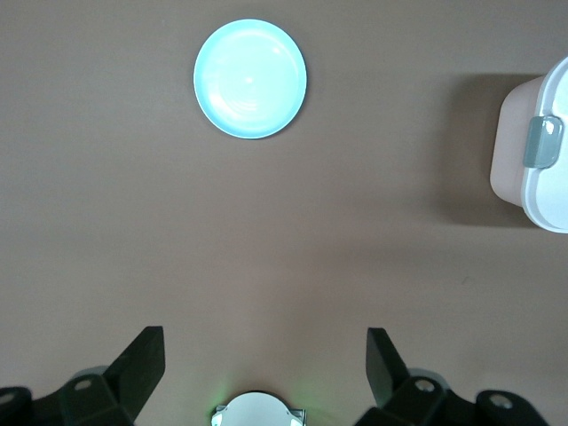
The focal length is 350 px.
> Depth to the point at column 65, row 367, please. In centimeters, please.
About 71.5 cm.
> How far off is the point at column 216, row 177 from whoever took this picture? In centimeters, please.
About 61.6 cm.
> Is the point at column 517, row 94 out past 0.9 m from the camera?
No.
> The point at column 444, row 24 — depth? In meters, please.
About 0.549 m.
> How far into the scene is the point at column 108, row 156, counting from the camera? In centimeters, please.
About 61.4 cm.
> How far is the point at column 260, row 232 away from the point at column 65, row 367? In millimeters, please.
About 512 mm.
